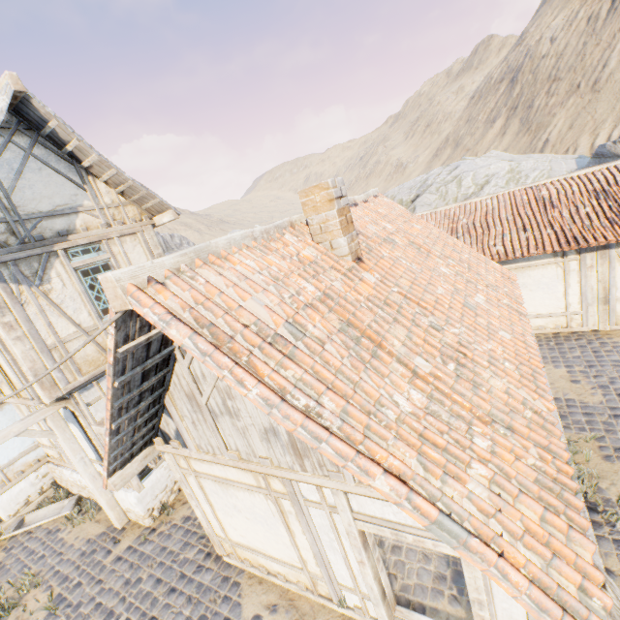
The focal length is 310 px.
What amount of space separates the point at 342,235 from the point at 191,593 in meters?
7.25

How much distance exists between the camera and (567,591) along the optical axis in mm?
2096

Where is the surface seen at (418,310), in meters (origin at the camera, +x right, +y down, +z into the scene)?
(1.51, 0.01, 4.33)

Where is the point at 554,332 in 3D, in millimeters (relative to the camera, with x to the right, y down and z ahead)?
(8088, 753, 10250)

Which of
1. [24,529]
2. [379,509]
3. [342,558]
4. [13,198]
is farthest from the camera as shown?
[24,529]

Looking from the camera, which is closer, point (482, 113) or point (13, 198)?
point (13, 198)

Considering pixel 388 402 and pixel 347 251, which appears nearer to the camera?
pixel 388 402

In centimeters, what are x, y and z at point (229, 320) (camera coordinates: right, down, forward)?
(-70, 9, 269)

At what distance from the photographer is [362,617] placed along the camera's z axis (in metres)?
4.76

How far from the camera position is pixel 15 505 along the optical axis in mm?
9383

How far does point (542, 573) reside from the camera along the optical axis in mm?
2123

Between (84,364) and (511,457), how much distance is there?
8.12 m

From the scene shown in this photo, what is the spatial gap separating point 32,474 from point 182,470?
812 centimetres

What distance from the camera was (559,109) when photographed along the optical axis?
37.1 metres

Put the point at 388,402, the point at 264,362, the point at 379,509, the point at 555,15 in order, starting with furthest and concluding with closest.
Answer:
the point at 555,15
the point at 379,509
the point at 388,402
the point at 264,362

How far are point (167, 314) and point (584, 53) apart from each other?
58605 mm

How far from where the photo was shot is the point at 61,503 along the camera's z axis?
9375mm

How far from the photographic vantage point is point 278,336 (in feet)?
9.12

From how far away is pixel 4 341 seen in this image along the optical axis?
6109 millimetres

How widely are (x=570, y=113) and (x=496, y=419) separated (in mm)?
48640

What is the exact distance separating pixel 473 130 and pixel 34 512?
70.6 meters

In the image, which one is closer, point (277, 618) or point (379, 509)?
point (379, 509)

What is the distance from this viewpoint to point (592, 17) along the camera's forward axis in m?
39.2
